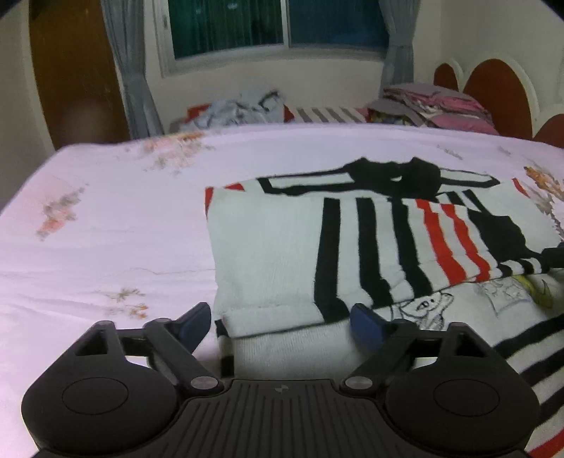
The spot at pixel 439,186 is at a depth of 324 millimeters.
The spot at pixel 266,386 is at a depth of 60 millimeters.
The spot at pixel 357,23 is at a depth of 1369 millimeters.
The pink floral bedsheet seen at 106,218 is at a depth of 297 millimeters.
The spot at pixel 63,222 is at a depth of 293 millimeters.
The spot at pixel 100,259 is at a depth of 239 millimeters.
